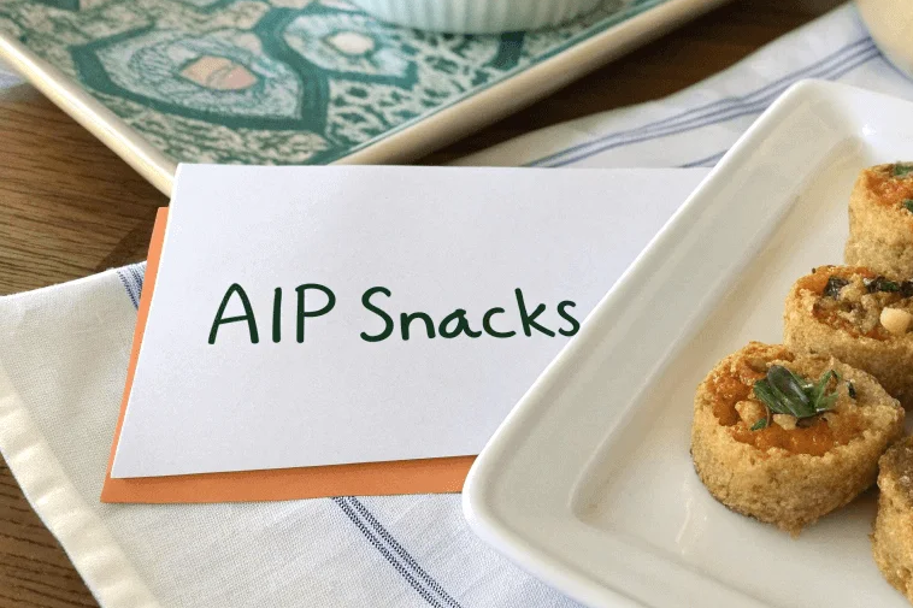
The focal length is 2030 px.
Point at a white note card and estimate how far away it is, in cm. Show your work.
Position in the image: (369, 308)
Endpoints: (133, 387), (700, 179)
Apparent size = sqrt((700 - 133)^2 + (387 - 179)^2) = 604 px
Physical size: about 13.3 cm
Depth = focal length * physical size / apparent size = 2030 * 13.3 / 604 = 44.7 cm
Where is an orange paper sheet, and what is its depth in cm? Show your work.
Position in the image: (266, 477)
Endpoints: (122, 407), (459, 491)
Apparent size = sqrt((459 - 122)^2 + (491 - 407)^2) = 347 px
Physical size: about 7.0 cm
Depth = focal length * physical size / apparent size = 2030 * 7.0 / 347 = 41.0 cm
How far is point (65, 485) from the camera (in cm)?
39.7
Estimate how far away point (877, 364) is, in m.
0.419
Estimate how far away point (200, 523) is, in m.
0.396
